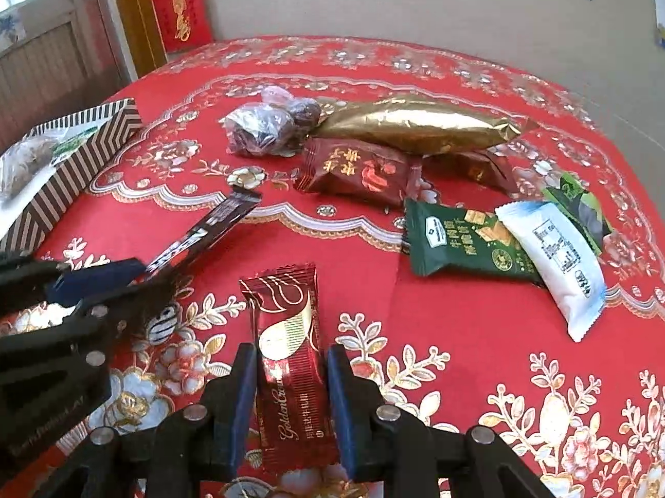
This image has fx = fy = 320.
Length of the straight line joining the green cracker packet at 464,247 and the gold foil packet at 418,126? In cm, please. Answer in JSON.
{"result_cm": 6.4}

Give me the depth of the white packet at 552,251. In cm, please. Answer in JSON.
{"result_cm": 10.2}

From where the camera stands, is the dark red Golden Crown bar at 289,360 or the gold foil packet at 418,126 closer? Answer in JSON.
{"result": "dark red Golden Crown bar"}

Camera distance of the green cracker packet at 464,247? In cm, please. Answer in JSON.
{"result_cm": 12.0}

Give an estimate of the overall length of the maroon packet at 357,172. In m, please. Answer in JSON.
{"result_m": 0.056}

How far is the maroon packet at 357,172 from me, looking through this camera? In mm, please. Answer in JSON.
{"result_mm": 146}

